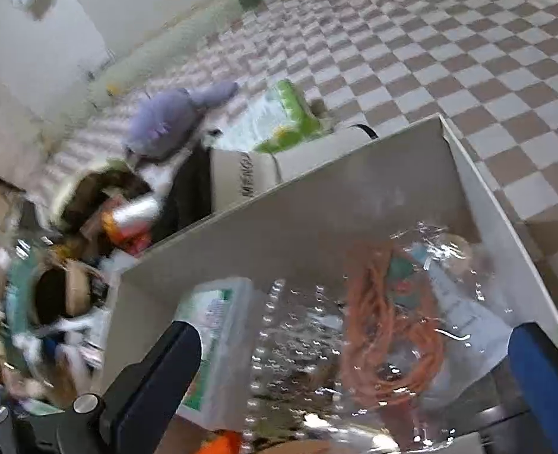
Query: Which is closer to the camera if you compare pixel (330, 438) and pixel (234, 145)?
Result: pixel (330, 438)
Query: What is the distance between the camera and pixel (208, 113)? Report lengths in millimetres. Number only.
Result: 616
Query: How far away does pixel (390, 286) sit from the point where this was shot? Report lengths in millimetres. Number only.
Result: 192
